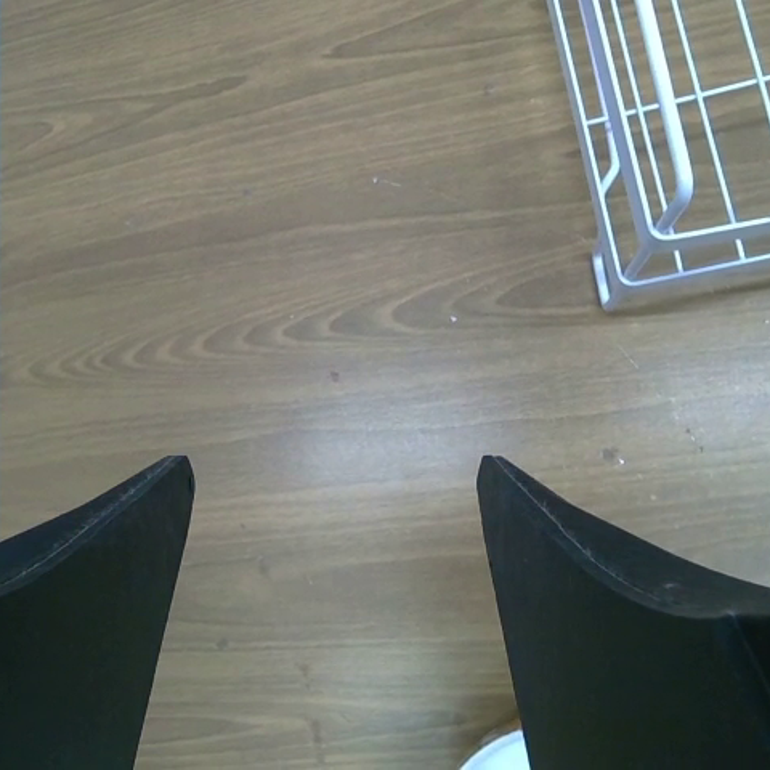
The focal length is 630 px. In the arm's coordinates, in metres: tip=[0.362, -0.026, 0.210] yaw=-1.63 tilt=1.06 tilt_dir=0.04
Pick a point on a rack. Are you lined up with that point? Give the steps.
Rack: at (719, 111)
Spot straight below the gripper: (413, 491)
Offset right in the picture ≈ 0.169 m
Offset up in the picture ≈ 0.196 m
Picture right, in the arm's axes = (cos(yaw), sin(yaw)) = (cos(-1.63), sin(-1.63)) = (-0.059, -0.998)
Picture up, in the arm's axes = (-sin(yaw), cos(yaw)) = (0.998, -0.059)
Move = offset right * picture right + offset up * picture up = 0.169 * (-0.059, -0.998) + 0.196 * (0.998, -0.059) = (0.186, -0.180) m
Target = tip + move = (0.362, -0.026) + (0.186, -0.180) = (0.548, -0.206) m
Length of the move = sqrt(0.186^2 + (-0.180)^2) = 0.259 m
Lined up (within 0.02 m)? 0.259 >= 0.02, so no
